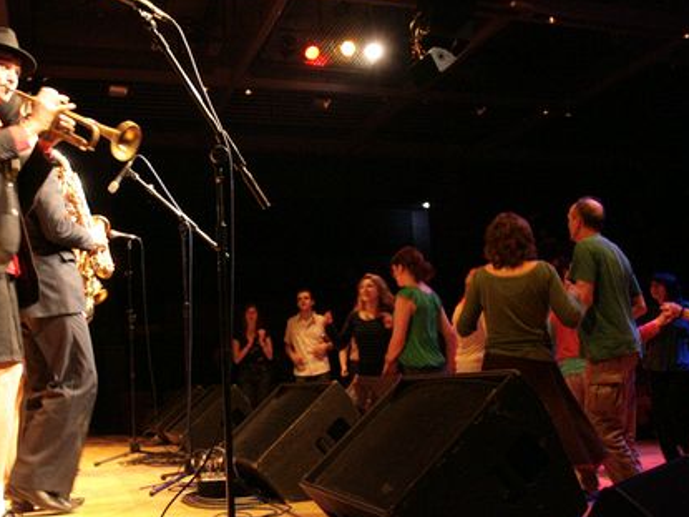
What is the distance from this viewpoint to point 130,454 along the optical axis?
251 inches

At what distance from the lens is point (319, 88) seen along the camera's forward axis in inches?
336

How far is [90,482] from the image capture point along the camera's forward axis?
4.58 metres

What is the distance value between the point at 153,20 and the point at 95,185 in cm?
749

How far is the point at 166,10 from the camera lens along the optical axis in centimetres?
713

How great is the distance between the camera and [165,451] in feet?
20.7

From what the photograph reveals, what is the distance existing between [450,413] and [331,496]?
1.70 ft

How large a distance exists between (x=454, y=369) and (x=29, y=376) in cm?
324

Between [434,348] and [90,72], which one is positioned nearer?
[434,348]

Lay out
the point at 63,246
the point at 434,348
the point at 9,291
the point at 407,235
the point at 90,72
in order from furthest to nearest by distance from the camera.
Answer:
1. the point at 407,235
2. the point at 90,72
3. the point at 434,348
4. the point at 63,246
5. the point at 9,291

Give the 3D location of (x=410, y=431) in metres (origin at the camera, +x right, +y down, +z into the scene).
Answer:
(0.23, 0.62, 2.53)

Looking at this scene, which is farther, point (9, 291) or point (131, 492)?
point (131, 492)

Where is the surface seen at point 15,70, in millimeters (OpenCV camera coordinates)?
(-1433, -819, 2959)

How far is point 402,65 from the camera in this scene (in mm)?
8345

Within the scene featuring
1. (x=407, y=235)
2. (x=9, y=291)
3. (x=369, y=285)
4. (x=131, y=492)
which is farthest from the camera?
(x=407, y=235)

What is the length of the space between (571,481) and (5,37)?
2.79 meters

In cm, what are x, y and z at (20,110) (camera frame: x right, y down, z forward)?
(-142, -65, 298)

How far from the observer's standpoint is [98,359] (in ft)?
31.9

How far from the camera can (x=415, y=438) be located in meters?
2.46

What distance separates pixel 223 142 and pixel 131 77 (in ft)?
19.1

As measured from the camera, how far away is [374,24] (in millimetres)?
7602

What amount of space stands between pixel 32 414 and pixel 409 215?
960 cm

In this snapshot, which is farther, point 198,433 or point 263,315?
point 263,315
